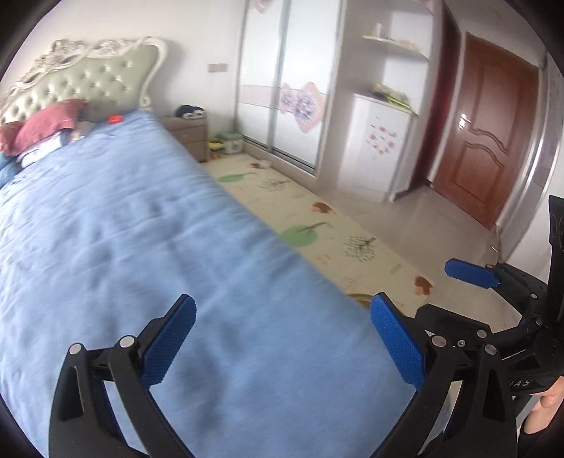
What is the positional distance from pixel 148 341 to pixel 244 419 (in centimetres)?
9.5

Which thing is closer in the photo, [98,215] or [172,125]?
[98,215]

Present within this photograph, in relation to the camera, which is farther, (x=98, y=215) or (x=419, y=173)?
(x=419, y=173)

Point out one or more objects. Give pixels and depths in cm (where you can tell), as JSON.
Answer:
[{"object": "blue bedcover", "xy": [141, 229], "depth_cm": 24.9}, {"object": "brown door", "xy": [490, 134]}]

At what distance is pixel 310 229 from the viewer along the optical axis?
1159 mm

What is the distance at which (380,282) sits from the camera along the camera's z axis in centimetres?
91.6

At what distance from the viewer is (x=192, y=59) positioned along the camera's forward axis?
4.426 feet

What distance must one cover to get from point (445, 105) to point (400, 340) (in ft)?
8.09

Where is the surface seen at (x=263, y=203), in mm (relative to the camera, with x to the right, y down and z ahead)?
(-122, -200, 1304)

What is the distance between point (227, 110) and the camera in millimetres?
1910

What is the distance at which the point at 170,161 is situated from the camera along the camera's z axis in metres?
0.45

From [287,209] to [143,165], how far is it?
928 mm

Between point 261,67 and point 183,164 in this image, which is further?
point 261,67

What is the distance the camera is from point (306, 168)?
151.2 centimetres

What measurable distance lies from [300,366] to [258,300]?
71 millimetres

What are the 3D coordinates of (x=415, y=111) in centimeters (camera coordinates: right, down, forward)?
(92.9, -87.5, 112.8)

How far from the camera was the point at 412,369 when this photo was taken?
6.0 cm

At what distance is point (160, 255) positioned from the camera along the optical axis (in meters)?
0.22
